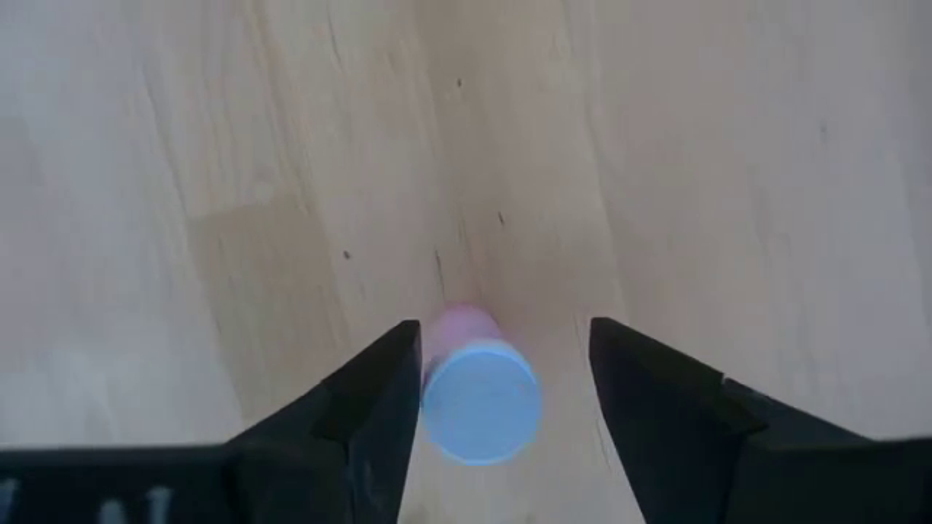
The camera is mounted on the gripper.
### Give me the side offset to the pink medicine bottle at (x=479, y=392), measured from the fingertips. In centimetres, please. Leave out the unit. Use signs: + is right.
-0.7

